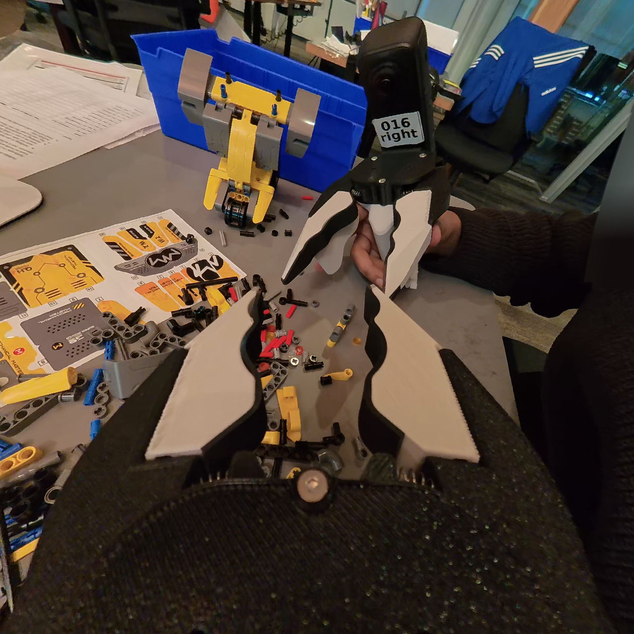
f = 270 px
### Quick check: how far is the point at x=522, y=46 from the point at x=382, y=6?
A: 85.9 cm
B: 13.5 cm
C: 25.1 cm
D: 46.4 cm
A: 85.9 cm

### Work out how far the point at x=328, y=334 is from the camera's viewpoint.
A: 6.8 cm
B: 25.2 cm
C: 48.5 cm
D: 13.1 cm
B: 25.2 cm

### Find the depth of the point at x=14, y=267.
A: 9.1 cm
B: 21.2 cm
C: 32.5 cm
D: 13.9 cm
B: 21.2 cm

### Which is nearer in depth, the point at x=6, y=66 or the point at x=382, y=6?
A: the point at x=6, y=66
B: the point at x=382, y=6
A: the point at x=6, y=66

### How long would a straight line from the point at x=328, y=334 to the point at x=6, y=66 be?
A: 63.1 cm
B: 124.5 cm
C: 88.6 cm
A: 63.1 cm

